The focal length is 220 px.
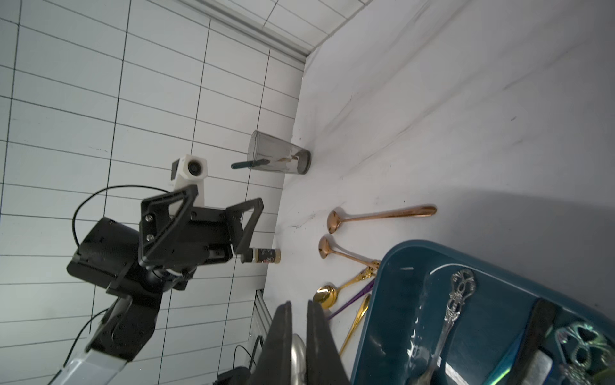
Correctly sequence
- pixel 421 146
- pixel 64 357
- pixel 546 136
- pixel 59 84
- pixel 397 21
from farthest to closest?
pixel 64 357
pixel 59 84
pixel 397 21
pixel 421 146
pixel 546 136

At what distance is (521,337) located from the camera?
167mm

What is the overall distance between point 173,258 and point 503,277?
278mm

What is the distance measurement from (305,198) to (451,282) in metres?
0.35

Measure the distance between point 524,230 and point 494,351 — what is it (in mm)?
98

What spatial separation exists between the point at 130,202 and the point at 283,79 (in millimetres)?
531

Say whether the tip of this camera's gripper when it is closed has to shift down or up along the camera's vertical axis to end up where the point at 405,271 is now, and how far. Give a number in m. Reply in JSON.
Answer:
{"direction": "down", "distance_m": 0.026}

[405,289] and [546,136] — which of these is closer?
[546,136]

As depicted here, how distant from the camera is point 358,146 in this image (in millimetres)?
378

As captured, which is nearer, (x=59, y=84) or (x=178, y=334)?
(x=59, y=84)

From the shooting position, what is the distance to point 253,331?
71.0cm

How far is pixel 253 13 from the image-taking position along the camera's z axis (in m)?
0.55

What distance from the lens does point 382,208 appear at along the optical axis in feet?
1.02

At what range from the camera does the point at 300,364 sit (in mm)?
322

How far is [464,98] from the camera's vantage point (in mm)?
233

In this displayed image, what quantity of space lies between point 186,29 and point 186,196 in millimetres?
544

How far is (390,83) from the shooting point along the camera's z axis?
1.089 ft

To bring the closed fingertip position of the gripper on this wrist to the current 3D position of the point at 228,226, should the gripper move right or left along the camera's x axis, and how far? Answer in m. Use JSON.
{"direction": "left", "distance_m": 0.090}

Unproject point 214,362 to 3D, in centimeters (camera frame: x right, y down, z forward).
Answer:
(-27.6, 51.9, 70.4)

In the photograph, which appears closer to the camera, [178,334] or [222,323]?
[178,334]

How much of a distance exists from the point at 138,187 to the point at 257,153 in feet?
1.10

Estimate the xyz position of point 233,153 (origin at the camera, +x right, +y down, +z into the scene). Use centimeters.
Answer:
(-19.3, -10.8, 63.5)

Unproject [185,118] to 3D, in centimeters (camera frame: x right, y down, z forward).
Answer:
(-30.1, -18.4, 57.1)

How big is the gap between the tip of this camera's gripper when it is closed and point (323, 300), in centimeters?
31.6

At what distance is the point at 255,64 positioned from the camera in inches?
24.63

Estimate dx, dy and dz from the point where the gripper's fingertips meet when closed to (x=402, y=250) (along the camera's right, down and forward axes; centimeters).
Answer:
(9.8, 0.0, 10.8)

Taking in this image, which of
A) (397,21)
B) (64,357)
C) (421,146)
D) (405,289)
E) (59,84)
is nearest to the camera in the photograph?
(405,289)
